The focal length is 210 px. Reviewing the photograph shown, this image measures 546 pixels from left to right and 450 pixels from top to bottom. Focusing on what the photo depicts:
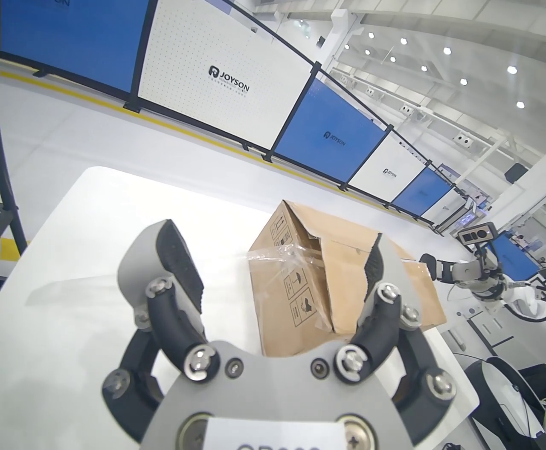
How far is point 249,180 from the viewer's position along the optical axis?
2.032 m

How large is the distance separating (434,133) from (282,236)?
9.803 metres

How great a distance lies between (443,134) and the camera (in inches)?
283.76

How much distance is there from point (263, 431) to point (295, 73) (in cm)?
256.1

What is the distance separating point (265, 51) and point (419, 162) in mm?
3075

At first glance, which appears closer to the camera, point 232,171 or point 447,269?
point 447,269

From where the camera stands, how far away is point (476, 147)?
6505 millimetres

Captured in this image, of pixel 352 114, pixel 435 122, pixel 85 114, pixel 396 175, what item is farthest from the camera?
pixel 435 122

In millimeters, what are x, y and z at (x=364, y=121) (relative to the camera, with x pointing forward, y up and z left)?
(2632, 1366, -1124)

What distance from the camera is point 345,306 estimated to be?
24.3 centimetres

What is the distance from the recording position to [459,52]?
6.266 metres

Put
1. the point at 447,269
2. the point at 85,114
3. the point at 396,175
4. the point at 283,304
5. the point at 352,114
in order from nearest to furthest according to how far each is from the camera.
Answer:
the point at 283,304 → the point at 447,269 → the point at 85,114 → the point at 352,114 → the point at 396,175

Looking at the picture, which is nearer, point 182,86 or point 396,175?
point 182,86

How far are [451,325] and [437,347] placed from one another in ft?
3.553

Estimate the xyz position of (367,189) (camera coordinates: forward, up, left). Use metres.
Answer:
(3.588, 0.625, -1.569)

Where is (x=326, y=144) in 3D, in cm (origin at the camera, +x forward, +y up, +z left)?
(273.9, 109.4, -65.3)

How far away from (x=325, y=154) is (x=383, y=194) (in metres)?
1.646

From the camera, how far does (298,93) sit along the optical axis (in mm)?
2184

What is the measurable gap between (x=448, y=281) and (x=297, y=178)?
246.6 cm

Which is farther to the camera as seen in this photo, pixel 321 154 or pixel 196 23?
pixel 321 154

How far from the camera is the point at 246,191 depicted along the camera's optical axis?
185.1 cm

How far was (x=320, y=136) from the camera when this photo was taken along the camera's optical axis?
103.55 inches

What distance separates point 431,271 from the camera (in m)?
0.431
